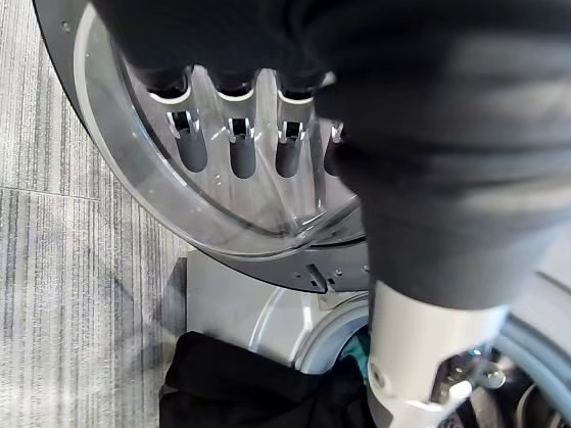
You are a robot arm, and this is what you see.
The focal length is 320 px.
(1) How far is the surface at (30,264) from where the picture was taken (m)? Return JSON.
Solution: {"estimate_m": 0.457}
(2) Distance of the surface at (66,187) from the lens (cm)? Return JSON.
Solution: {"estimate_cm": 51.6}
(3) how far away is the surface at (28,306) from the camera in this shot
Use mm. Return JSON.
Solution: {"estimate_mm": 442}
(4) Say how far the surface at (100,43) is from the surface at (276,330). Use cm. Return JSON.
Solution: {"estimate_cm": 38.6}
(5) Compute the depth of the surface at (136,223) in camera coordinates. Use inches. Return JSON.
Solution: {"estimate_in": 23.6}
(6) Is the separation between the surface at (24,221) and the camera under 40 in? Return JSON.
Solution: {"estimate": true}
